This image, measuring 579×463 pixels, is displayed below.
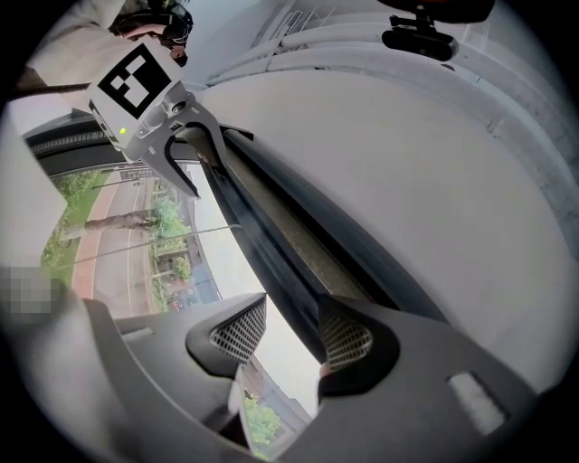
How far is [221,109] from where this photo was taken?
66.7 cm

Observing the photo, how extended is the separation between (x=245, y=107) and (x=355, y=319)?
0.750m

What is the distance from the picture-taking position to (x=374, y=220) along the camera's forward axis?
0.238 meters

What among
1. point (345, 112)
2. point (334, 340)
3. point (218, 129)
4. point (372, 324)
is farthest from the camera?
point (345, 112)

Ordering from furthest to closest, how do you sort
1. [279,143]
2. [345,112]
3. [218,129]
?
[279,143]
[345,112]
[218,129]

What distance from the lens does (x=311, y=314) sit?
0.095 meters

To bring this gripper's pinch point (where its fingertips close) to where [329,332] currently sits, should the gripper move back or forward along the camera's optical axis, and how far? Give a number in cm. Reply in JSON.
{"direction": "back", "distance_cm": 3.0}

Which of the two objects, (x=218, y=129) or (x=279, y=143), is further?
(x=279, y=143)

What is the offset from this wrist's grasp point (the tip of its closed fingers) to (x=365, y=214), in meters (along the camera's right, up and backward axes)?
(0.156, 0.078, -0.144)

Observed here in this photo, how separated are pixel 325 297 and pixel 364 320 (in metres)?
0.034

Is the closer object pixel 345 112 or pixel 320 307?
pixel 320 307

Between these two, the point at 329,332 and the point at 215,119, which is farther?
the point at 215,119

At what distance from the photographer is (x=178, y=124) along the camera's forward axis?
0.113 m

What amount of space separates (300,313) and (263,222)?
0.274 ft

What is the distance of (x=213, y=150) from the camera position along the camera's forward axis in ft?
0.549

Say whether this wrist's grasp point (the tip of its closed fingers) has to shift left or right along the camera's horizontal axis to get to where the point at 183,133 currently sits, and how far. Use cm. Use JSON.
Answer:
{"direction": "left", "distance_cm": 13.5}

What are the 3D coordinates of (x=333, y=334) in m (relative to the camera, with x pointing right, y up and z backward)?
(0.028, -0.069, -0.072)

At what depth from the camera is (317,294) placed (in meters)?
0.099

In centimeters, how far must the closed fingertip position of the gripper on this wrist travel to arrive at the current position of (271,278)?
1.3

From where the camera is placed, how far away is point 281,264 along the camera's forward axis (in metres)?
0.111

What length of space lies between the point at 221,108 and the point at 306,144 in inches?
32.70

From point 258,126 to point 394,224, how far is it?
530 millimetres

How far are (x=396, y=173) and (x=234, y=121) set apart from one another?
2.384 ft

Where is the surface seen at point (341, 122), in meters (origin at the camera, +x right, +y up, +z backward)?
(0.110, 0.224, -0.240)

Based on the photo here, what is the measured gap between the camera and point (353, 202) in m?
0.264

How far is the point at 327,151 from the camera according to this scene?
0.916 feet

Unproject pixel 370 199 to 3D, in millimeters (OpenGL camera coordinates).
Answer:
(154, 53, -238)
